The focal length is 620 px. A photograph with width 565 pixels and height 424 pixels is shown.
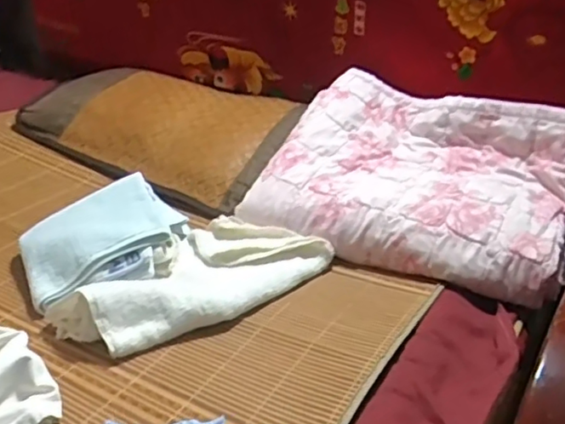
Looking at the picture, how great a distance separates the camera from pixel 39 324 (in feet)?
2.45

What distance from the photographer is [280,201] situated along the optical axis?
898 millimetres

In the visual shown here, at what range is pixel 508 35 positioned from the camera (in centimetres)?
97.6

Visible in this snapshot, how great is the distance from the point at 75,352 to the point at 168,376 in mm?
117

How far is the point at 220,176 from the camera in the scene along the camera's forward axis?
1.00 metres

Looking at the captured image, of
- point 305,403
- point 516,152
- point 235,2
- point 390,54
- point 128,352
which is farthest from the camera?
point 235,2

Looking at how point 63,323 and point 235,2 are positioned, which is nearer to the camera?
point 63,323

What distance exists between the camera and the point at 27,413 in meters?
0.59

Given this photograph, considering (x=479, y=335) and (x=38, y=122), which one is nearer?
(x=479, y=335)

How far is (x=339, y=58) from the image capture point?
1.16 metres

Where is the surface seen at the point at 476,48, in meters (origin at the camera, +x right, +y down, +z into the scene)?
(0.314, -0.264, 1.001)

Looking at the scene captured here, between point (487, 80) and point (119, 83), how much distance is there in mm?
724

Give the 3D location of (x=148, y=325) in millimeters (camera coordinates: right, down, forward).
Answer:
(-152, 129, 707)

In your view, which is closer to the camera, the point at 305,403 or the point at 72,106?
the point at 305,403

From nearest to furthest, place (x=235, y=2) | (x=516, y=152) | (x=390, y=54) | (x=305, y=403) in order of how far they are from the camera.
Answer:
1. (x=305, y=403)
2. (x=516, y=152)
3. (x=390, y=54)
4. (x=235, y=2)

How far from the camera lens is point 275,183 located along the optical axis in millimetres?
920

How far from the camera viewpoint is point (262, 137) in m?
1.07

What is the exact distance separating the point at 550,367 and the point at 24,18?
1.51m

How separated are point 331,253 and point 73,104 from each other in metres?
0.69

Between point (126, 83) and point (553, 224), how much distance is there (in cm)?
86.3

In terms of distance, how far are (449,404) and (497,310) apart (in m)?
0.20

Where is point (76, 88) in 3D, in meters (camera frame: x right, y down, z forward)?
(-0.434, -0.259, 1.318)

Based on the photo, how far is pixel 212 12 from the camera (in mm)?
1257
